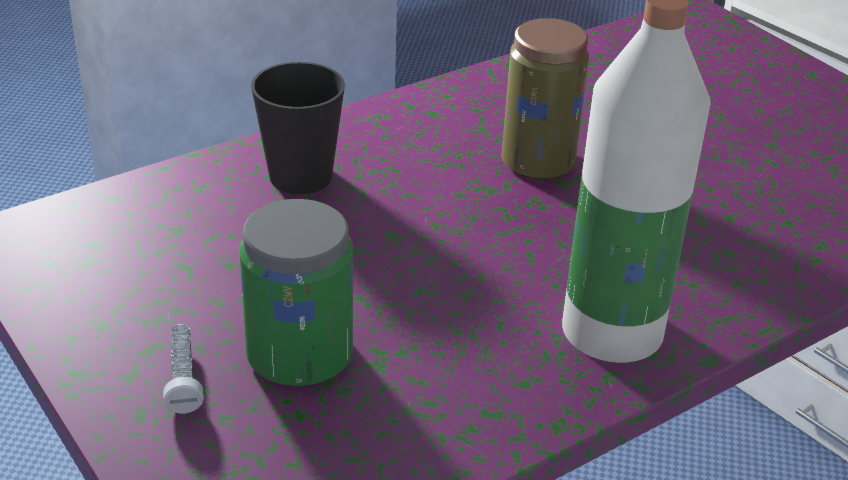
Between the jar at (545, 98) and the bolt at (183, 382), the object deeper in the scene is the jar.
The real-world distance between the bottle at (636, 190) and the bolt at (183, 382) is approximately thirty-eight centimetres.
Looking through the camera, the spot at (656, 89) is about ninety centimetres away.
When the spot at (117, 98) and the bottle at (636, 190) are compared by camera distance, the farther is the spot at (117, 98).
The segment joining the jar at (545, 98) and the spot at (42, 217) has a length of forty-nine centimetres.
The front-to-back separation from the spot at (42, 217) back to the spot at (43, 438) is one hundred five centimetres.
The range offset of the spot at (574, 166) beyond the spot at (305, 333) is thirty-one centimetres.
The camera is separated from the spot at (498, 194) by one hundred twenty-four centimetres.
